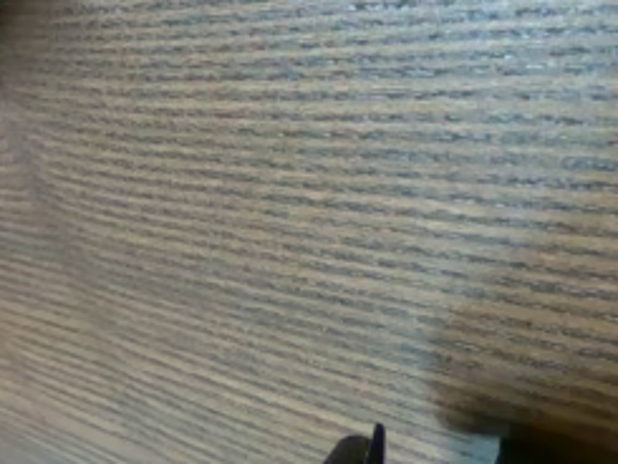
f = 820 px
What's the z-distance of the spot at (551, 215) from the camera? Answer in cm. Around 7.7cm.
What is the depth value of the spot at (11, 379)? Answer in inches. Maybe 7.5in.
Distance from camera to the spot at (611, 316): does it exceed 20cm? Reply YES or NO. NO
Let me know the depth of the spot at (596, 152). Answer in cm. About 7.1cm.
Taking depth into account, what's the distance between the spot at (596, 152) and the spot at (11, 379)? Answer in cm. Roughly 15.4cm in a straight line.
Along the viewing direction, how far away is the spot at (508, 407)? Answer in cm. Depth: 9.3cm.
